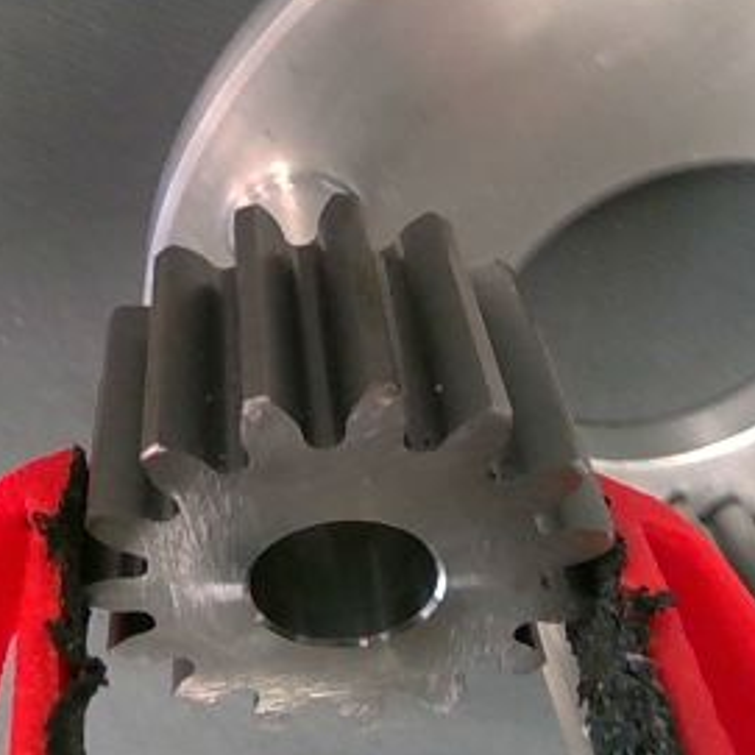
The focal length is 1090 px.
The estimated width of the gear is 1.4 inches.
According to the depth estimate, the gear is 3.1 inches from the camera.
